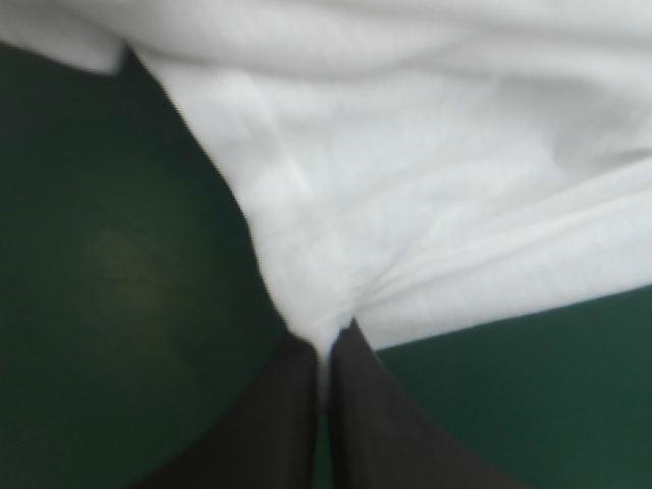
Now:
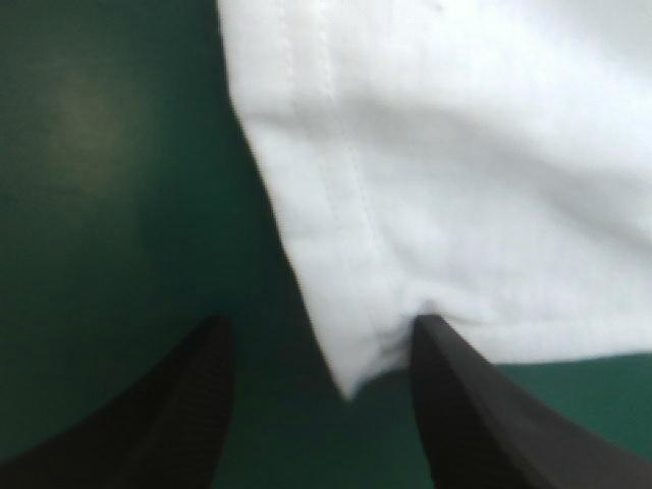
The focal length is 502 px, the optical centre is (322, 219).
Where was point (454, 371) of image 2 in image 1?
on the gripper
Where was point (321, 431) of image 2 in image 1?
out of view
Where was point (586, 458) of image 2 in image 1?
on the gripper
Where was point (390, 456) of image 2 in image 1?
out of view
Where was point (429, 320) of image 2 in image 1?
on the gripper
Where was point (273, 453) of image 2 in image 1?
out of view
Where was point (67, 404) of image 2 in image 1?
out of view
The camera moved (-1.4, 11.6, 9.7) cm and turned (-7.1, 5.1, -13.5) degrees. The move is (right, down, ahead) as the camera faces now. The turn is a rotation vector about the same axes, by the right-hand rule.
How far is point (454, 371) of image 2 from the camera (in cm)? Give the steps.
Match in image 1: it moves with the camera, so can't triangulate
Estimated depth ≈ 9.0 cm
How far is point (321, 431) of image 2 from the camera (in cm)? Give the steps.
Match in image 1: out of view, so can't triangulate
Estimated depth ≈ 13.7 cm
